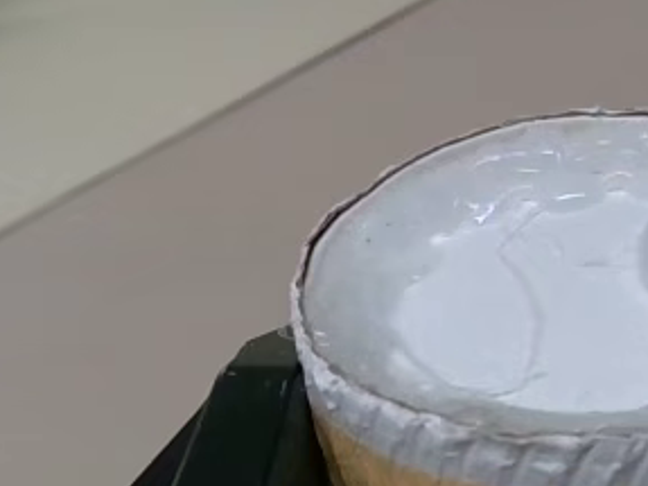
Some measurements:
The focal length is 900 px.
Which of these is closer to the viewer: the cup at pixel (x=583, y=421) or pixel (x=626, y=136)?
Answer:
the cup at pixel (x=583, y=421)
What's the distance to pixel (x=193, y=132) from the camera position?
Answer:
12.6 inches
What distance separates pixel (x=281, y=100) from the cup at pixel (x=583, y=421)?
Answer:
10.8 inches
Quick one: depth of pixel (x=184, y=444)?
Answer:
3.0 inches
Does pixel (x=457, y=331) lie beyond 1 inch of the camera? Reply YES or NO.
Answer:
YES
